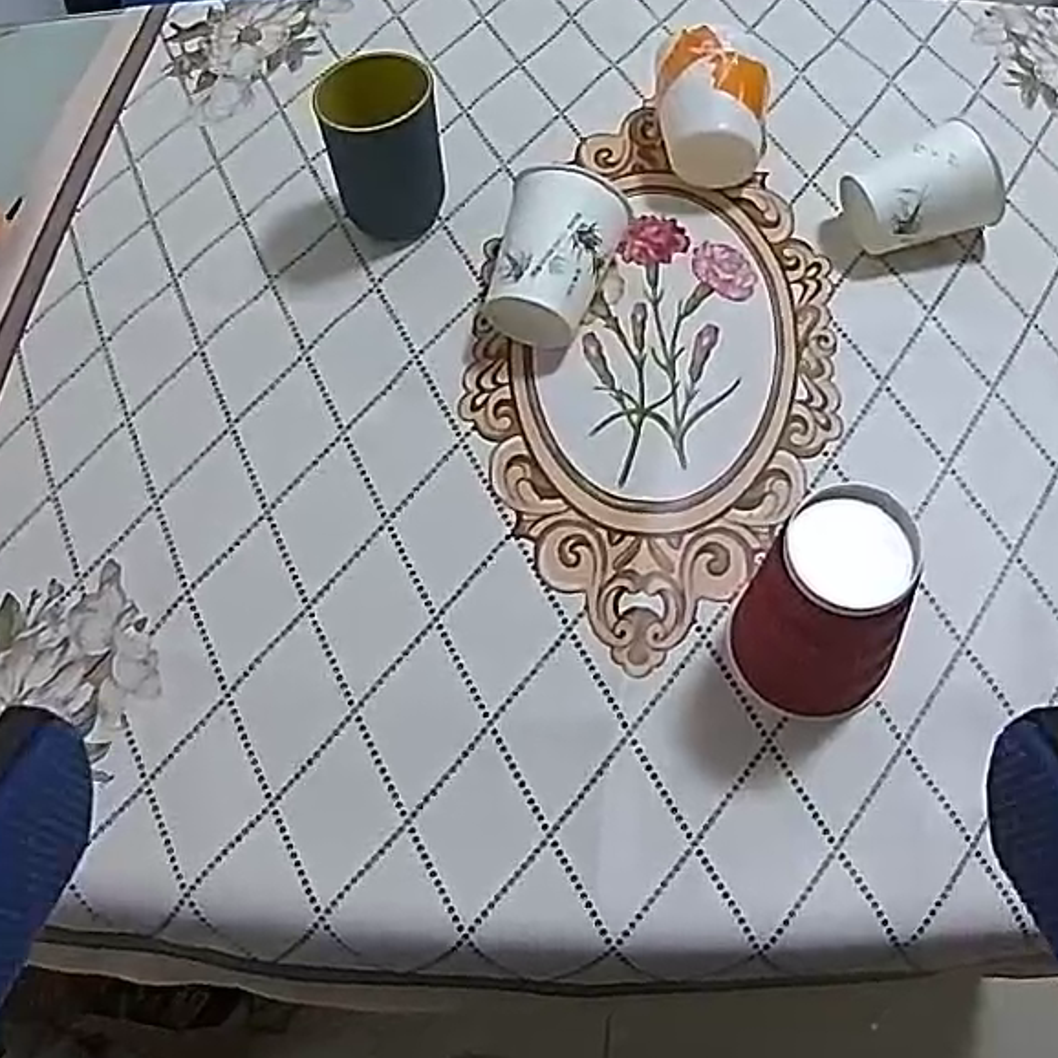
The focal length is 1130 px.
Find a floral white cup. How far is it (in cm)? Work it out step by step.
Pixel: (561, 224)
Edge pixels: (531, 348), (582, 168)
Apparent span = sqrt((582 - 531)^2 + (348 - 168)^2) = 187 px
Real span ≈ 10.7 cm
Depth = focal length * real span / apparent span = 1130 * 10.7 / 187 = 64.7 cm
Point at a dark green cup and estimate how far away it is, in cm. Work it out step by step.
Pixel: (377, 99)
Edge pixels: (363, 53), (409, 240)
Apparent span = sqrt((409 - 363)^2 + (240 - 53)^2) = 193 px
Real span ≈ 12.0 cm
Depth = focal length * real span / apparent span = 1130 * 12.0 / 193 = 70.3 cm
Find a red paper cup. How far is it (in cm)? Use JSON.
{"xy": [815, 628], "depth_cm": 45.9}
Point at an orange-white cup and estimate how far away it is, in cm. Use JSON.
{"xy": [712, 74], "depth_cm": 68.3}
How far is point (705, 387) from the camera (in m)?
0.636
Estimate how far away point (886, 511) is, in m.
0.471
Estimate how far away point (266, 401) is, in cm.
64.6
